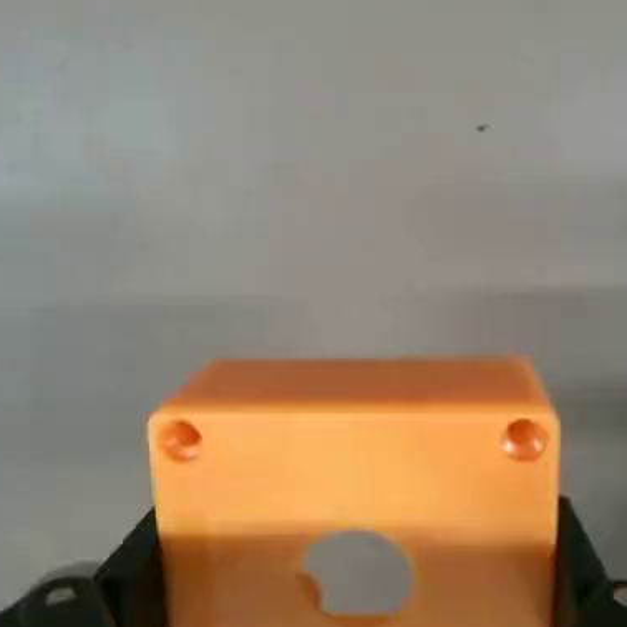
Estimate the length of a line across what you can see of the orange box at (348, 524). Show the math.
Real size ≈ 7.4 cm
Edges: (159, 526), (555, 522)
Size in the image = √((555 − 159)² + (526 − 522)²) = 396 px
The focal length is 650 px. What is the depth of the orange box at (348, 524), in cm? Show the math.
Distance = focal length × real size / size in the image = 650 × 7.4 / 396 = 12.1 cm
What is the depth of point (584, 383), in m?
0.327
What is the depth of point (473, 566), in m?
0.121
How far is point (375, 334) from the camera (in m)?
0.320
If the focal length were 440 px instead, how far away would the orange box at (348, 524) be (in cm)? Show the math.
Distance = focal length × real size / size in the image = 440 × 7.4 / 396 = 8.2 cm
